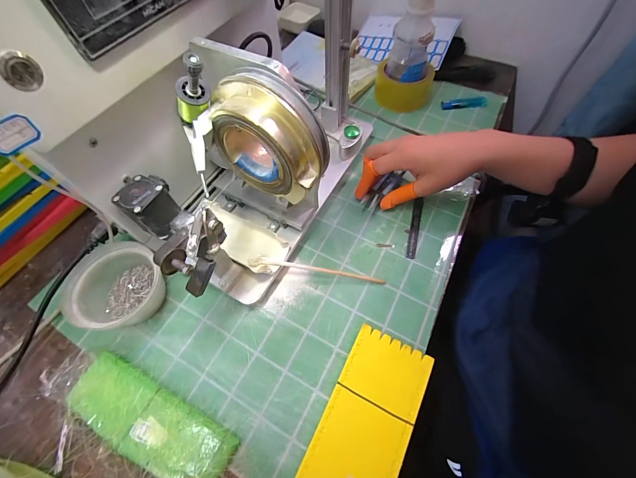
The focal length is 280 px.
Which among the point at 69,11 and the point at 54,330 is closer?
the point at 69,11

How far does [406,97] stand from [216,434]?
55.3 cm

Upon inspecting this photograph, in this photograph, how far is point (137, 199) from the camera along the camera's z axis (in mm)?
287

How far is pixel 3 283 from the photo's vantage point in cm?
36.5

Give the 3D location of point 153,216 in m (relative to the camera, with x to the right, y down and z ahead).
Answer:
(-0.176, -0.024, 0.297)

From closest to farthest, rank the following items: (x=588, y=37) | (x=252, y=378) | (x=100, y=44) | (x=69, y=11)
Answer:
(x=69, y=11), (x=100, y=44), (x=252, y=378), (x=588, y=37)

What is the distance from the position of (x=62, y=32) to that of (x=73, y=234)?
1.008ft

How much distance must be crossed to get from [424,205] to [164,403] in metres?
0.397

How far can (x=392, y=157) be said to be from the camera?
1.174 ft

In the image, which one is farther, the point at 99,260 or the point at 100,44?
the point at 99,260

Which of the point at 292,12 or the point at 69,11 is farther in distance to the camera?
the point at 292,12

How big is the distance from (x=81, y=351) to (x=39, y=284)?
0.130m

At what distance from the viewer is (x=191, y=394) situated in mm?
294

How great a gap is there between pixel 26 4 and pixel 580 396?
0.613m

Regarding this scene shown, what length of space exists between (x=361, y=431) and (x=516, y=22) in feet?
2.359

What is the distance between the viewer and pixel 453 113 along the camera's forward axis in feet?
1.635

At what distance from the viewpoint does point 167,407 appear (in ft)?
0.915

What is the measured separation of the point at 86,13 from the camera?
188 mm

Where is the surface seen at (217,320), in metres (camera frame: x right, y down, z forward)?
(-0.120, 0.097, 0.332)

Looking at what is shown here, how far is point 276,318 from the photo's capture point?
0.331 metres

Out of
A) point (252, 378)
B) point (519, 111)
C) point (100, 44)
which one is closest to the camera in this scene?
point (100, 44)

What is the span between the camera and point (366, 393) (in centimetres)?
28.0

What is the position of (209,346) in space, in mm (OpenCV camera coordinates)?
(-125, 123, 320)
